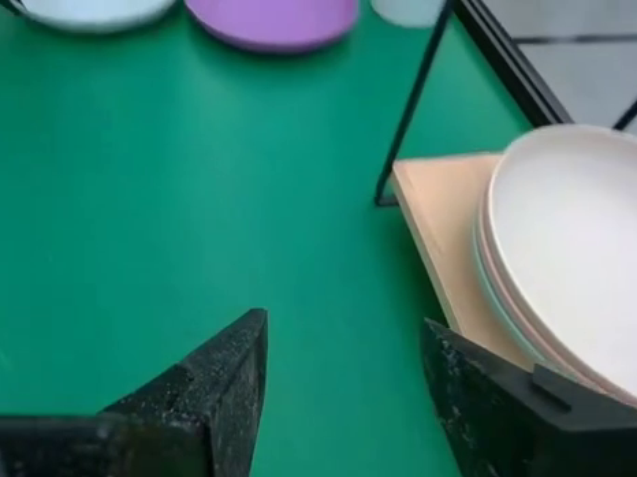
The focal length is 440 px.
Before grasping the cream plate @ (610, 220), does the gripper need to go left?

no

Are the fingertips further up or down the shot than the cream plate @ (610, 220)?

down

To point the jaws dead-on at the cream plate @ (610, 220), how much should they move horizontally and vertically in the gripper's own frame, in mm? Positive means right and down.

(202, 31)

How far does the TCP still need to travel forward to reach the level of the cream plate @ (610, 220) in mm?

186

